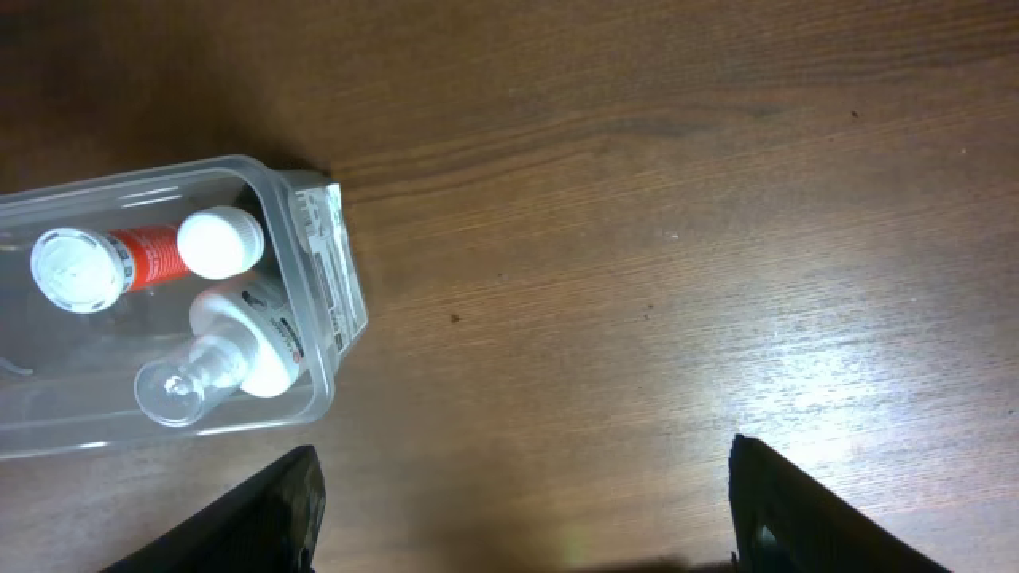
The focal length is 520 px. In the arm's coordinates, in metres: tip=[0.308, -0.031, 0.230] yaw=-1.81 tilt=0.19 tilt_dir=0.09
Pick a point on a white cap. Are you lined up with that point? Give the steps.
White cap: at (220, 237)
Where the gripper would land: (531, 246)
Offset right in the picture ≈ -0.131 m
Offset up in the picture ≈ 0.023 m
Picture right, in the arm's axes = (cos(yaw), sin(yaw)) = (cos(-1.81), sin(-1.81)) = (-0.237, -0.972)
Picture up, in the arm's axes = (-sin(yaw), cos(yaw)) = (0.972, -0.237)
Move = offset right * picture right + offset up * picture up = -0.131 * (-0.237, -0.972) + 0.023 * (0.972, -0.237) = (0.053, 0.122) m
New position = tip + move = (0.308, -0.031) + (0.053, 0.122) = (0.361, 0.091) m
Distance to move = sqrt(0.053^2 + 0.122^2) = 0.133 m
Lined up (within 0.02 m)? 0.133 >= 0.02, so no
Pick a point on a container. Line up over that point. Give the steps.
Container: at (75, 355)
Where the gripper would land: (531, 246)
Offset right in the picture ≈ -0.332 m
Offset up in the picture ≈ -0.086 m
Picture right, in the arm's axes = (cos(yaw), sin(yaw)) = (cos(-1.81), sin(-1.81)) = (-0.237, -0.972)
Picture up, in the arm's axes = (-sin(yaw), cos(yaw)) = (0.972, -0.237)
Move = offset right * picture right + offset up * picture up = -0.332 * (-0.237, -0.972) + (-0.086) * (0.972, -0.237) = (-0.005, 0.343) m
New position = tip + move = (0.308, -0.031) + (-0.005, 0.343) = (0.303, 0.312) m
Distance to move = sqrt((-0.005)^2 + 0.343^2) = 0.343 m
Lined up before moving (within 0.02 m)? 0.343 >= 0.02, so no
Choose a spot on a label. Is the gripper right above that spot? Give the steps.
Label: at (147, 244)
Where the gripper would land: (531, 246)
Offset right in the picture ≈ -0.166 m
Offset up in the picture ≈ 0.019 m
Picture right, in the arm's axes = (cos(yaw), sin(yaw)) = (cos(-1.81), sin(-1.81)) = (-0.237, -0.972)
Picture up, in the arm's axes = (-sin(yaw), cos(yaw)) = (0.972, -0.237)
Move = offset right * picture right + offset up * picture up = -0.166 * (-0.237, -0.972) + 0.019 * (0.972, -0.237) = (0.058, 0.157) m
New position = tip + move = (0.308, -0.031) + (0.058, 0.157) = (0.366, 0.126) m
Distance to move = sqrt(0.058^2 + 0.157^2) = 0.167 m
Lined up (within 0.02 m)? 0.167 >= 0.02, so no
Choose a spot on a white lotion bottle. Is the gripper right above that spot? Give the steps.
White lotion bottle: at (242, 352)
Where the gripper would land: (531, 246)
Offset right in the picture ≈ -0.131 m
Offset up in the picture ≈ -0.032 m
Picture right, in the arm's axes = (cos(yaw), sin(yaw)) = (cos(-1.81), sin(-1.81)) = (-0.237, -0.972)
Picture up, in the arm's axes = (-sin(yaw), cos(yaw)) = (0.972, -0.237)
Move = offset right * picture right + offset up * picture up = -0.131 * (-0.237, -0.972) + (-0.032) * (0.972, -0.237) = (0.000, 0.135) m
New position = tip + move = (0.308, -0.031) + (0.000, 0.135) = (0.308, 0.104) m
Distance to move = sqrt(0.000^2 + 0.135^2) = 0.135 m
Lined up (within 0.02 m)? 0.135 >= 0.02, so no
